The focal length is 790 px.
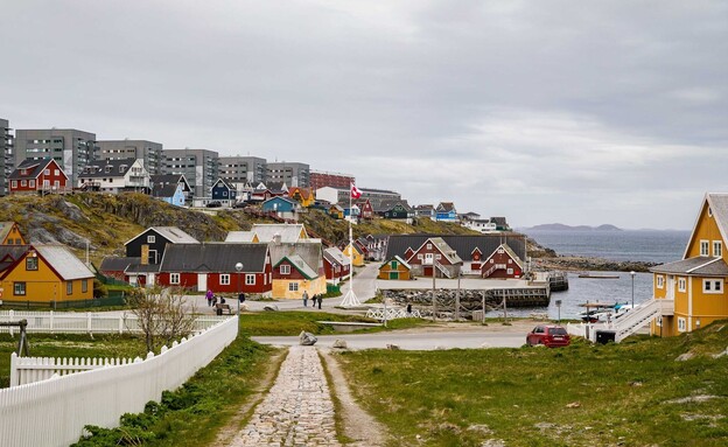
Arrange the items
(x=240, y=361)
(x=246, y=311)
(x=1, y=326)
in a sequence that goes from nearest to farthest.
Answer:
(x=240, y=361), (x=1, y=326), (x=246, y=311)

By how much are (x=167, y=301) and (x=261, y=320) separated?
25.4 m

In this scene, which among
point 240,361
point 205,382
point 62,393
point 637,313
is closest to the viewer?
point 62,393

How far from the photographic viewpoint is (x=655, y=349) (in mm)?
35469

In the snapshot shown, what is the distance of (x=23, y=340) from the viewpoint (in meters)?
24.1

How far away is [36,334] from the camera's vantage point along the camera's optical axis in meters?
42.9

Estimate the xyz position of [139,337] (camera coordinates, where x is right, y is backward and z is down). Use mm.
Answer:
(-11630, -41094, 5921)

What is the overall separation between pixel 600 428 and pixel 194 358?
48.0 ft

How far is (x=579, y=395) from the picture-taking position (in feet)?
71.6

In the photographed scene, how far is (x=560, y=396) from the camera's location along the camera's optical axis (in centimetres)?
2192

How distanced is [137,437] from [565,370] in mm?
16972

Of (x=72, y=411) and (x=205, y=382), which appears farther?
(x=205, y=382)

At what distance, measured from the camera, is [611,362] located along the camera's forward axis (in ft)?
103

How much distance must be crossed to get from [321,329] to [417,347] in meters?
14.6

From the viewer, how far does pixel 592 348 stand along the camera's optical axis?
40031 millimetres

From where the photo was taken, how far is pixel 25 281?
6888cm

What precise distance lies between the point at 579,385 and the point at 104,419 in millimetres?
14020

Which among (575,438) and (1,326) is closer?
(575,438)

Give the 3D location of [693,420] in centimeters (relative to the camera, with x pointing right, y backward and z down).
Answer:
(663, -1596, 397)

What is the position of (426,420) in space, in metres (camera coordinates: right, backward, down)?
(1.52, -19.28, 4.79)

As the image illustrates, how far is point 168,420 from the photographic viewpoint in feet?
60.4

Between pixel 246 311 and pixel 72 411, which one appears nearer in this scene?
pixel 72 411

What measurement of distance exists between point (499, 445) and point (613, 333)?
32.3 meters
